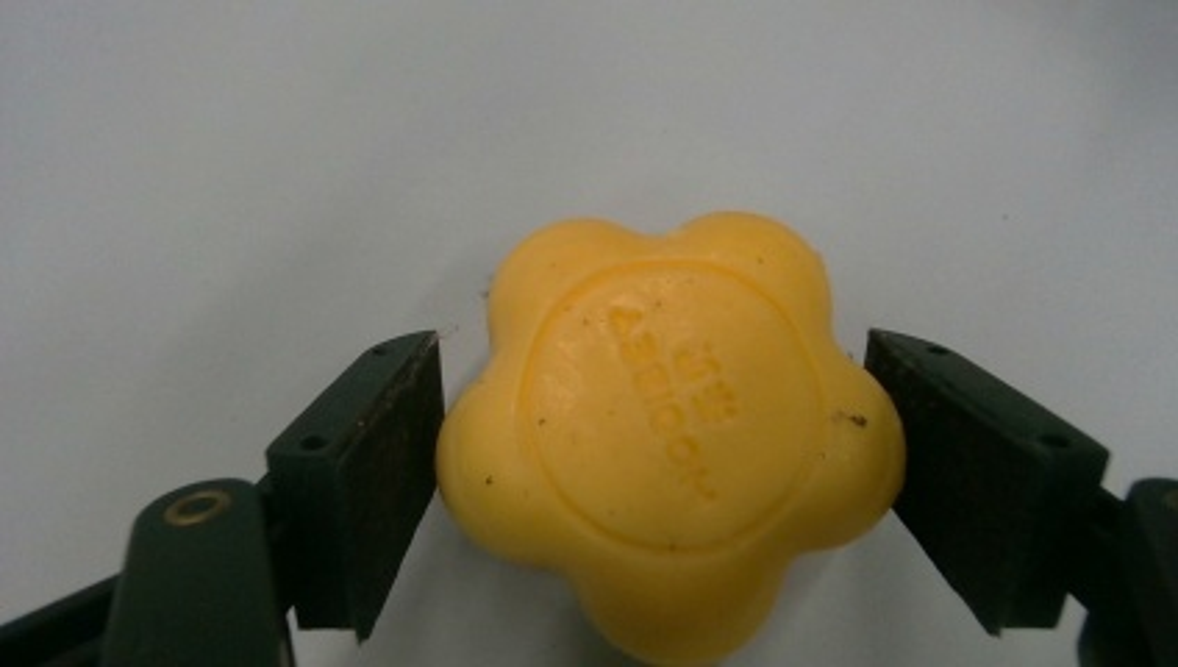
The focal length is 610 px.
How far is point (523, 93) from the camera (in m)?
0.13
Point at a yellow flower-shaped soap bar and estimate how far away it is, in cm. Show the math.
Position in the image: (673, 443)
Edge pixels: (520, 560), (818, 262)
Span in the image = √((818 - 520)² + (560 - 262)²) = 421 px
Actual span ≈ 5.4 cm
Distance = focal length · actual span / span in the image = 610 · 5.4 / 421 = 7.8 cm
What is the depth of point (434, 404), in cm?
8.8
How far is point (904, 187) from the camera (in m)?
0.12
